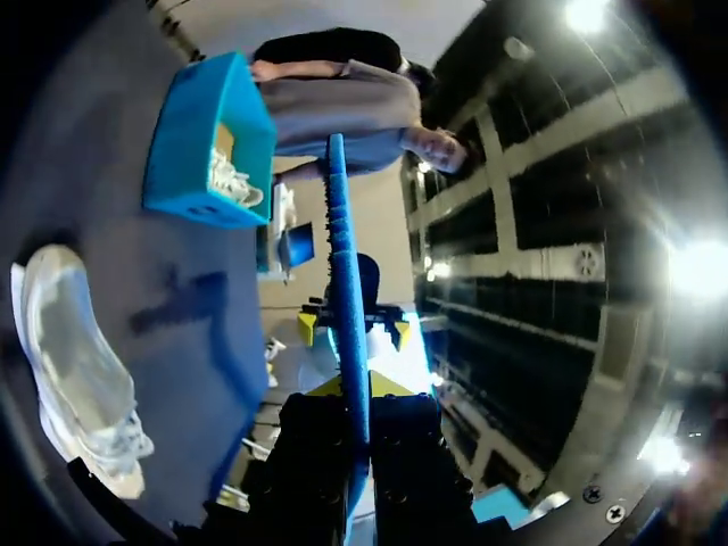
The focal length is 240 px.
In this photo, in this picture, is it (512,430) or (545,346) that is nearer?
(545,346)

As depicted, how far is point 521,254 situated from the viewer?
10.867ft

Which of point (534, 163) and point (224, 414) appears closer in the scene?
point (224, 414)

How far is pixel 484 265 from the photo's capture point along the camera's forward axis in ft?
13.649

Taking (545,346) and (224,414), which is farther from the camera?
(545,346)

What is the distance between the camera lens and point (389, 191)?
8.539 feet

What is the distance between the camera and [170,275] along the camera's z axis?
1.126ft

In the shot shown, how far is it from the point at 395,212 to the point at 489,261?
2.511m

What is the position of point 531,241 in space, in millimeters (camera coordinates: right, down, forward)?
(2674, -580, 3074)

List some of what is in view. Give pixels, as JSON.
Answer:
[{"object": "shoe", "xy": [74, 353]}, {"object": "insole", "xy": [346, 284]}]

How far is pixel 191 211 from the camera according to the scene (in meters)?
0.344

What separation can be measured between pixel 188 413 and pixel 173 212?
389 millimetres

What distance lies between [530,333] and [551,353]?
1.725ft

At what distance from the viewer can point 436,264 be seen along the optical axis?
5.438 metres

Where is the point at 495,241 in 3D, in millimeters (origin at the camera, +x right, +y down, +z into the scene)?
(2425, -670, 3863)

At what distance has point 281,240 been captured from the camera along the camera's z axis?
1.670 metres

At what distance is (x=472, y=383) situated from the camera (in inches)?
174.49

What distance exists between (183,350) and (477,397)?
17.675 ft
